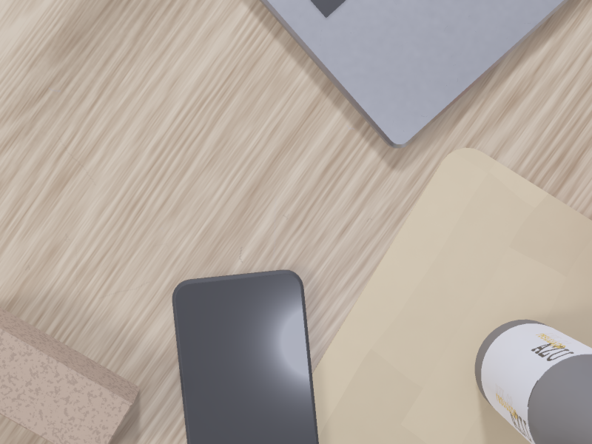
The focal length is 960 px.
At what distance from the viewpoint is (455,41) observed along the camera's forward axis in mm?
532

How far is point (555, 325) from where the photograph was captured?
1.824 ft

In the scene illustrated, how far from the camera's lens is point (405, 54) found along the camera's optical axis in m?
0.531

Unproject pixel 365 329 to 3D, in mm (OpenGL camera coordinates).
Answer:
(39, -61, -549)

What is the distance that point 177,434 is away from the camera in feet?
1.798

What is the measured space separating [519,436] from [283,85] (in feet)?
0.800

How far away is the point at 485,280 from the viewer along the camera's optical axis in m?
0.552

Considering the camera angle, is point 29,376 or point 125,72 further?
point 125,72

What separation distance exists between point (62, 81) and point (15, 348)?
148 millimetres

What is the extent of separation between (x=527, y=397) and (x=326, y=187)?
16.4 centimetres

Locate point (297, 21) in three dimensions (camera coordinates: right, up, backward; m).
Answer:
(0.001, 0.110, -0.526)

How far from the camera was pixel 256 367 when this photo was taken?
1.767 feet

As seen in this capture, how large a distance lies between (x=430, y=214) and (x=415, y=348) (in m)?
0.077

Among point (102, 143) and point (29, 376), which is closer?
point (29, 376)

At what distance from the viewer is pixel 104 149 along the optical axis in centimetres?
53.6

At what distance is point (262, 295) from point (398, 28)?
16.6cm

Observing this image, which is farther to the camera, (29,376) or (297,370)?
(297,370)

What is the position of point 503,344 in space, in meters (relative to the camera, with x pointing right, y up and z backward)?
(0.113, -0.066, -0.523)

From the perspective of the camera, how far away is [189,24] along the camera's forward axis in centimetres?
53.5

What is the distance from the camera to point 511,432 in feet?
1.831

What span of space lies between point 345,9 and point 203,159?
114mm
